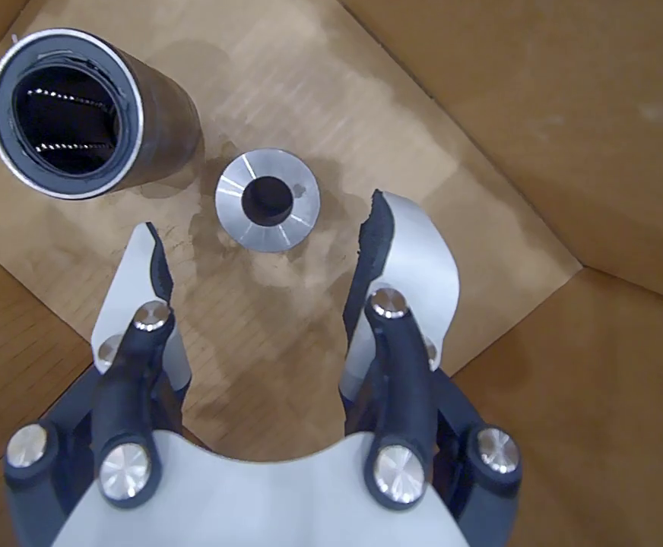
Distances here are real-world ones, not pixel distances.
The direct distance between pixel (176, 252) and pixel (623, 496) works out to 19.3 cm.
The distance separating pixel (568, 251) and pixel (42, 203) is roughly 26.6 cm.
Pixel (613, 424) lies at roughly 13.7 cm from the camera.
The vector from pixel (613, 424) to pixel (403, 236) has a length of 11.0 cm.
Pixel (404, 147) sits 16.8 cm from the camera.
The distance from the camera to pixel (42, 203) is 16.2 cm.
Comparing pixel (403, 236) and pixel (623, 496), the more distant object is pixel (623, 496).
Pixel (568, 251) sits 19.0 cm from the camera.
